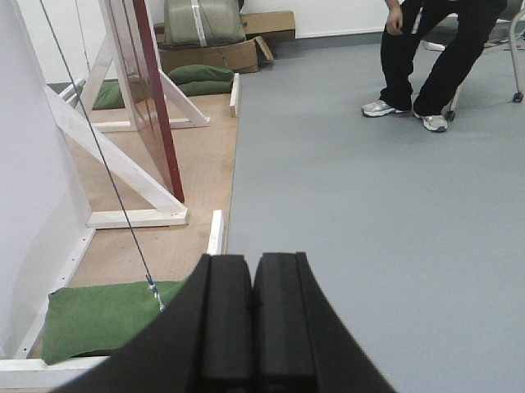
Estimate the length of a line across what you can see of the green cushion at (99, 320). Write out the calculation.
Physical span ~ 17.7 cm
Opposite edges: (96, 286), (102, 354)
Apparent span = sqrt((102 - 96)**2 + (354 - 286)**2) = 68 px
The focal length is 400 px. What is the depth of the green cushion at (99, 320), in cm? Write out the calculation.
Distance = focal length * physical span / apparent span = 400 * 17.7 / 68 = 104.1 cm
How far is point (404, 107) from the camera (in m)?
2.390
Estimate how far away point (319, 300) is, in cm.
12.1
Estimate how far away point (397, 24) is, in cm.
207.5
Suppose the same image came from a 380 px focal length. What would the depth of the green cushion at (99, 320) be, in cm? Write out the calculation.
Distance = focal length * physical span / apparent span = 380 * 17.7 / 68 = 98.9 cm
